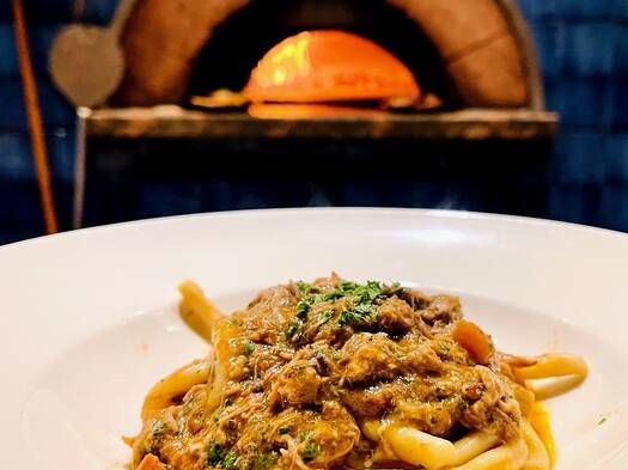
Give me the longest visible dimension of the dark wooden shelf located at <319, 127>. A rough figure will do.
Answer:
approx. 4 feet
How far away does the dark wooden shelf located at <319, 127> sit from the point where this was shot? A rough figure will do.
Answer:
approx. 9 feet
